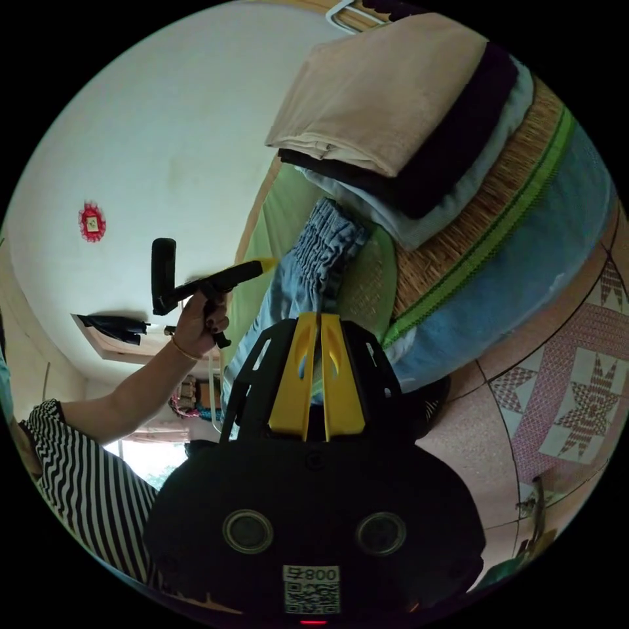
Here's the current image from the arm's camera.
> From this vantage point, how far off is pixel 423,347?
16.5 centimetres
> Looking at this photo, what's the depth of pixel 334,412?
6.5 centimetres
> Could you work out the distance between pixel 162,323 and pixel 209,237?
107.0 centimetres
